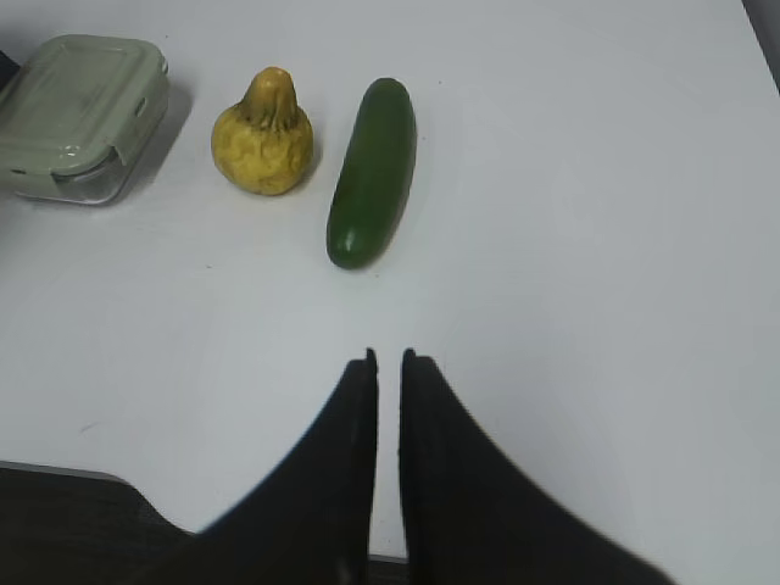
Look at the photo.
To crop away whatever lies beyond the cucumber, on the side opposite the lid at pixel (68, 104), which edge of the image would you trim, right or left?
right
Project the centers of the cucumber and the lid onto the image's horizontal axis. Which end of the resulting interval, left or right, comes from the cucumber?
right
